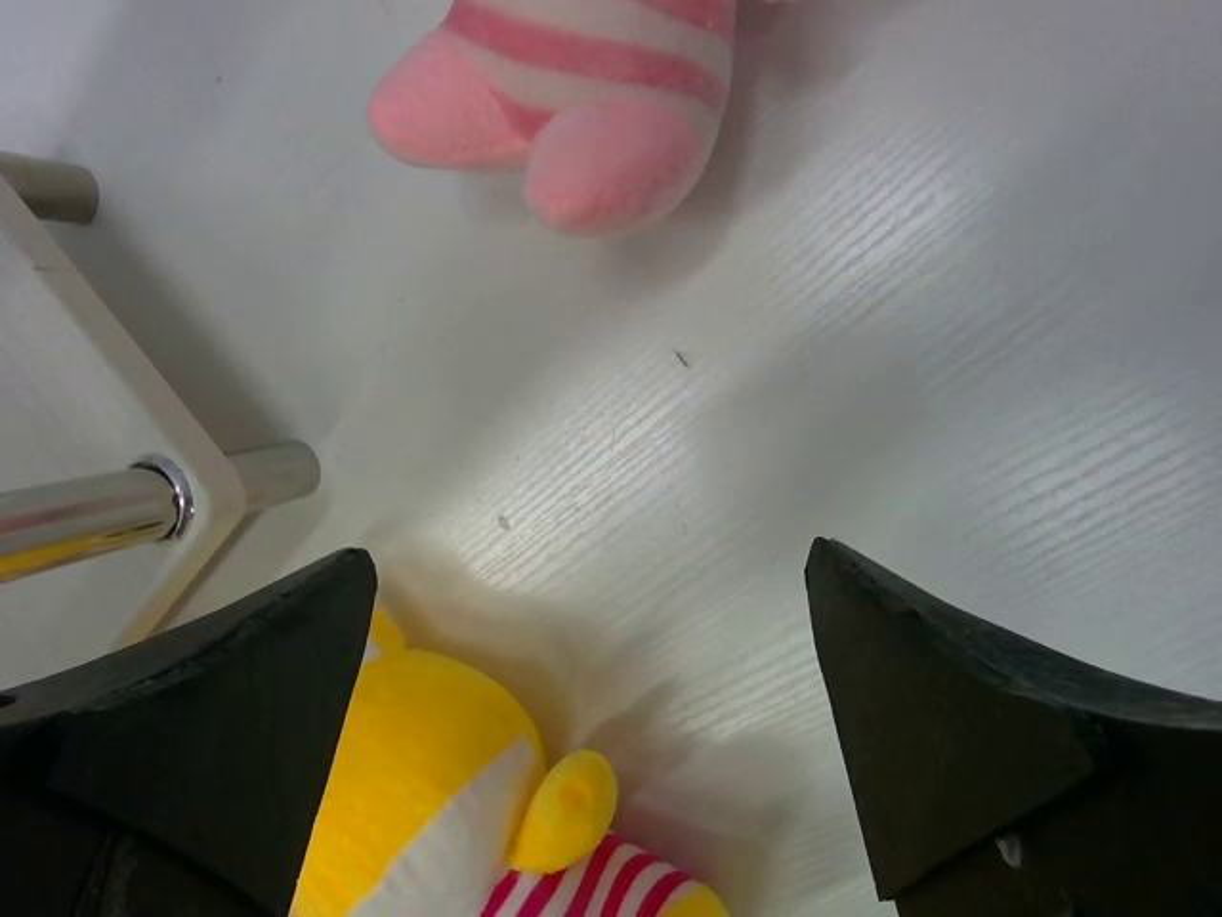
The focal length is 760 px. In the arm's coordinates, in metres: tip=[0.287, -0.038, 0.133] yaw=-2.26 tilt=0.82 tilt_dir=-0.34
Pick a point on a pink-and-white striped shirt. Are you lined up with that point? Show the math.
Pink-and-white striped shirt: at (621, 879)
Going straight down, the gripper lands at: (718, 482)
Offset right in the image ≈ -0.023 m
Offset up in the image ≈ -0.125 m
Image right, in the arm's axes = (cos(yaw), sin(yaw)) = (cos(-2.26), sin(-2.26)) = (-0.636, -0.772)
Image up, in the arm's axes = (-sin(yaw), cos(yaw)) = (0.772, -0.636)
Move = offset right * image right + offset up * image up = -0.023 * (-0.636, -0.772) + (-0.125) * (0.772, -0.636) = (-0.082, 0.097) m
New position = tip + move = (0.287, -0.038) + (-0.082, 0.097) = (0.205, 0.059) m
Distance to move = sqrt((-0.082)^2 + 0.097^2) = 0.127 m
Lined up (within 0.02 m)? 0.127 >= 0.02, so no
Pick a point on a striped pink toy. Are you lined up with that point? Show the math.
Striped pink toy: at (596, 94)
Going straight down, the gripper lands at: (718, 482)
Offset right in the image ≈ -0.013 m
Offset up in the image ≈ 0.104 m
Image right, in the arm's axes = (cos(yaw), sin(yaw)) = (cos(-2.26), sin(-2.26)) = (-0.636, -0.772)
Image up, in the arm's axes = (-sin(yaw), cos(yaw)) = (0.772, -0.636)
Move = offset right * image right + offset up * image up = -0.013 * (-0.636, -0.772) + 0.104 * (0.772, -0.636) = (0.089, -0.056) m
New position = tip + move = (0.287, -0.038) + (0.089, -0.056) = (0.376, -0.094) m
Distance to move = sqrt(0.089^2 + (-0.056)^2) = 0.105 m
Lined up (within 0.02 m)? 0.105 >= 0.02, so no
